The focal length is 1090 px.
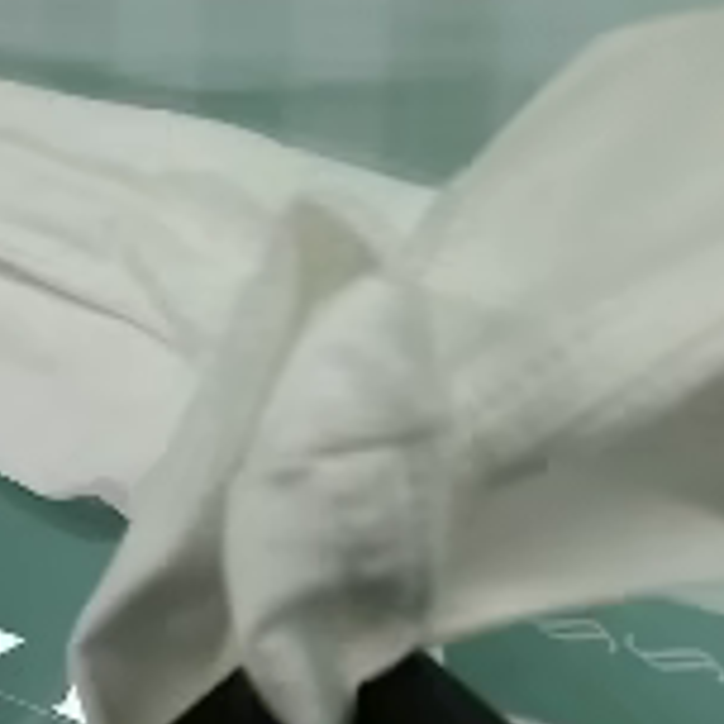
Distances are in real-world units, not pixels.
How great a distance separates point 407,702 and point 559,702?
23.1 cm

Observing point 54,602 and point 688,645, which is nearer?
point 688,645

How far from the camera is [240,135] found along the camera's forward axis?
1.314 ft

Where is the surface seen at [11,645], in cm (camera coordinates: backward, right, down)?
(-52.1, -17.1, 13.9)

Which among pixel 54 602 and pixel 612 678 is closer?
pixel 612 678

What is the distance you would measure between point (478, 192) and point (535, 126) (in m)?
0.026

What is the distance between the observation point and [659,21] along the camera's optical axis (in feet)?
1.083

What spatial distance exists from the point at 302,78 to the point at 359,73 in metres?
0.023

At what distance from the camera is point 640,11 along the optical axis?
0.323 m

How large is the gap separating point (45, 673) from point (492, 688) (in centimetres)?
24.3

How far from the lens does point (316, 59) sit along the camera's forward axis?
376mm

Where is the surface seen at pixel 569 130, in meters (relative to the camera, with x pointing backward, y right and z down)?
(-0.339, 0.063, -0.070)

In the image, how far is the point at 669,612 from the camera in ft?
1.122

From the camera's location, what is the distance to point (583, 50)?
0.334 meters

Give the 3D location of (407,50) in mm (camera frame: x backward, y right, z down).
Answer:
(-358, 14, -100)

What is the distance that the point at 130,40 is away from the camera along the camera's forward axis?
414 mm

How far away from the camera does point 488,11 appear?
0.342m

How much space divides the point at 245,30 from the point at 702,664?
260 mm

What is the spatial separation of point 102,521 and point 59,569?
42 mm

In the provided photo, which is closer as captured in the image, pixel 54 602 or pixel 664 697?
pixel 664 697

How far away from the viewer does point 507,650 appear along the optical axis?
0.373 m
